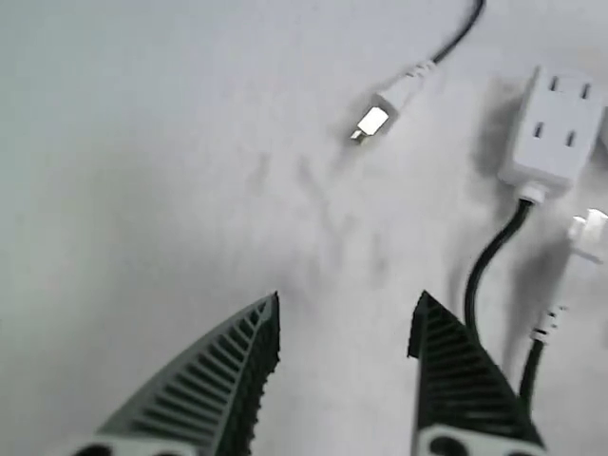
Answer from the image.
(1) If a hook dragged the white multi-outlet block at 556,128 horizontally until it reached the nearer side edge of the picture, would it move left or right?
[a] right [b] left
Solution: a
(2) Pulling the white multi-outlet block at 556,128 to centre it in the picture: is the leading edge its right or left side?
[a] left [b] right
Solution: a
